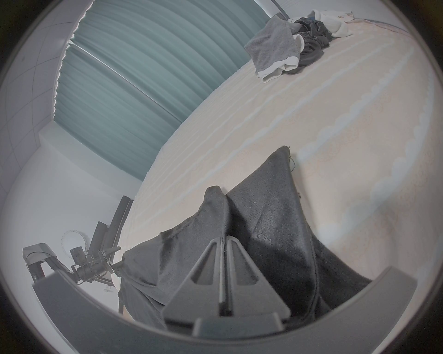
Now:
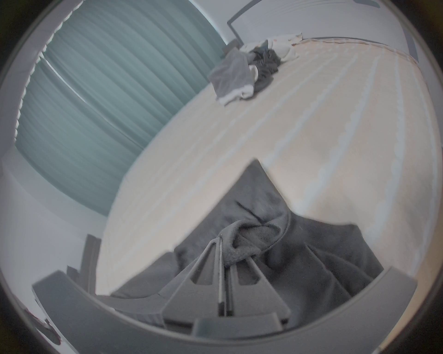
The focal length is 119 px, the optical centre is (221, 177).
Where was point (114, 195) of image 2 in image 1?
[152, 164]
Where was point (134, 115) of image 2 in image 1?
[174, 89]
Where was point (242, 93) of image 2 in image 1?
[285, 66]
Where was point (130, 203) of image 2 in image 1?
[160, 174]
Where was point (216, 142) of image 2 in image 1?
[247, 120]
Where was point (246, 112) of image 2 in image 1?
[287, 88]
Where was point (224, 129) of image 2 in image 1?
[259, 106]
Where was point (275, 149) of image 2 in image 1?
[317, 139]
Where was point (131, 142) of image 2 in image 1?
[170, 115]
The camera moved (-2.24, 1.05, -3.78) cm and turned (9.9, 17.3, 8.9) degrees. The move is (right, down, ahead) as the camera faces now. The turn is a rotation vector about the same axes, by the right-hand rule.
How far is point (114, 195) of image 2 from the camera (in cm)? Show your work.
Same point in image 1: (152, 164)
Lens distortion: too large to triangulate
Depth by eye ≈ 158.6 cm
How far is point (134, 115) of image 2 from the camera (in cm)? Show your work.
Same point in image 1: (174, 89)
Lens distortion: too large to triangulate
Depth by eye ≈ 112.0 cm
